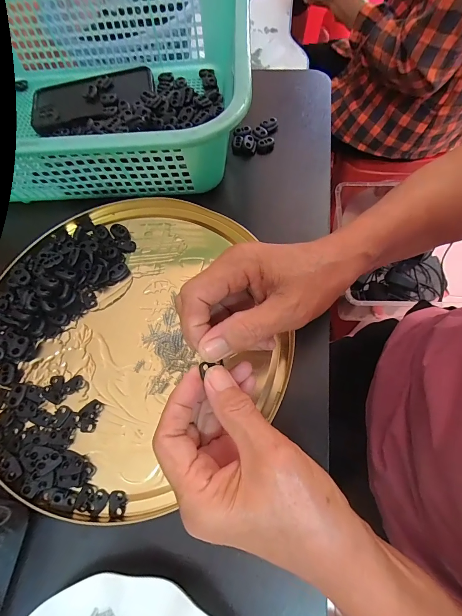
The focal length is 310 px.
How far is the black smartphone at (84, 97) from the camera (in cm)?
40.4
